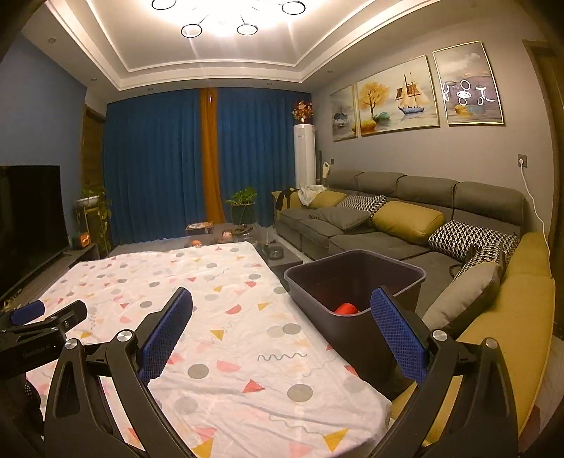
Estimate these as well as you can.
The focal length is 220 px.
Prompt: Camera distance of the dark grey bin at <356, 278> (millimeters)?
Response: 530 millimeters.

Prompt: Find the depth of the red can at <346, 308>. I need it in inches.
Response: 17.9 inches.

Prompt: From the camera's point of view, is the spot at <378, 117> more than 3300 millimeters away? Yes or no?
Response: No.

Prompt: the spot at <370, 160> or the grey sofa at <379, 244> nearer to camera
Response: The grey sofa at <379, 244>.

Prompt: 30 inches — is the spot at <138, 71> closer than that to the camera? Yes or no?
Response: No.

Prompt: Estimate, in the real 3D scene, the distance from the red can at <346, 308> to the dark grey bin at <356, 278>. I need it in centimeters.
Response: 10.2 centimeters.

